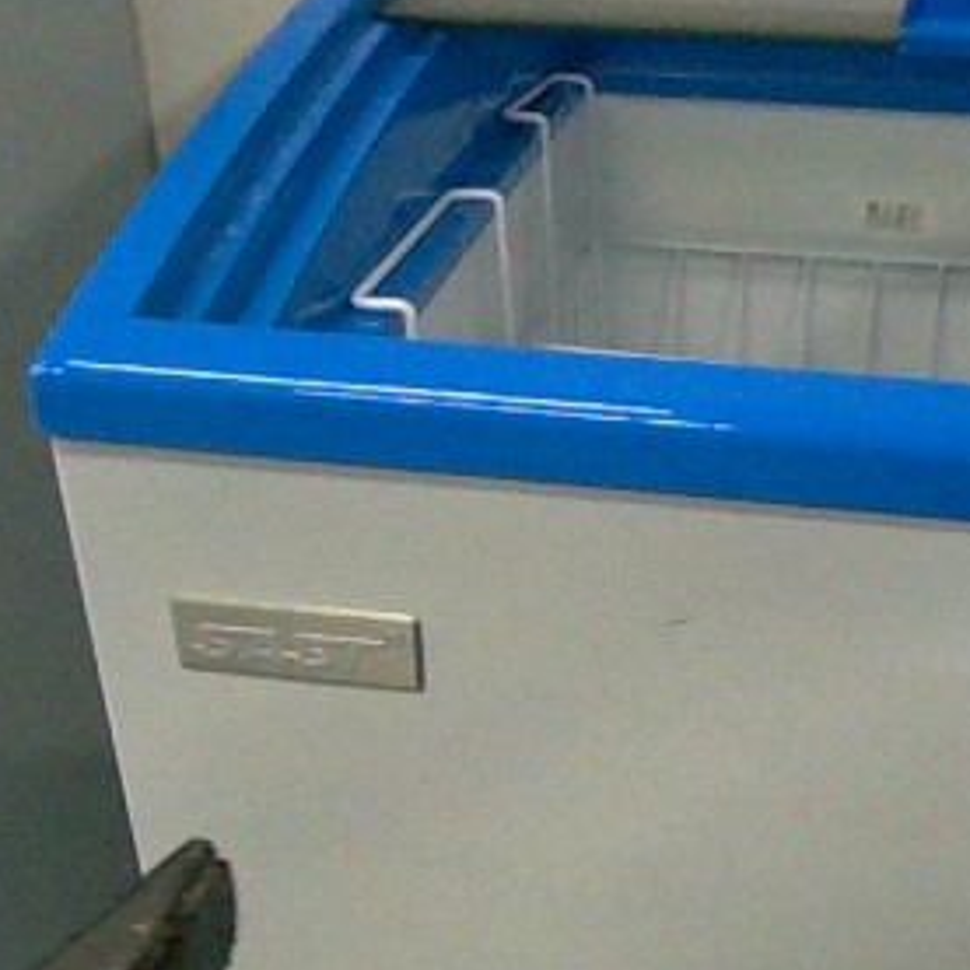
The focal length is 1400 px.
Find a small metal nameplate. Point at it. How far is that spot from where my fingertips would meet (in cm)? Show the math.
Where the fingertips would meet: at (723, 902), depth ≈ 10.2 cm
Small metal nameplate: at (239, 639), depth ≈ 39.1 cm
Forward = object depth − fingertip depth = 39.1 − 10.2 = 28.9 cm
Right of the fingertips ≈ -11.0 cm
Down from the fingertips ≈ -1.3 cm
Straight-line distance = √(forward² + right² + down²) = √(28.9² + (-11.0)² + (-1.3)²) = 30.9 cm
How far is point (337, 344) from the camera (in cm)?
36.0
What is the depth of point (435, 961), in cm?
44.1
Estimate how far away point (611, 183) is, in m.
0.825
